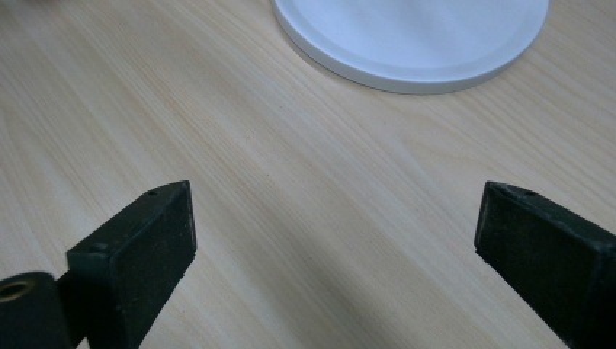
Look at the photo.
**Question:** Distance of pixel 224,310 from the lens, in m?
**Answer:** 0.163

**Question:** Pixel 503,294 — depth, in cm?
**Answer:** 16.9

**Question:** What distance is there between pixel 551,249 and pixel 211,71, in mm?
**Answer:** 207

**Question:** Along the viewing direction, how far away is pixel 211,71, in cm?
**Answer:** 21.4

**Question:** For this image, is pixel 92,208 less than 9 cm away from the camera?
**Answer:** No.

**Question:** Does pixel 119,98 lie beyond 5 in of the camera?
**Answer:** Yes.

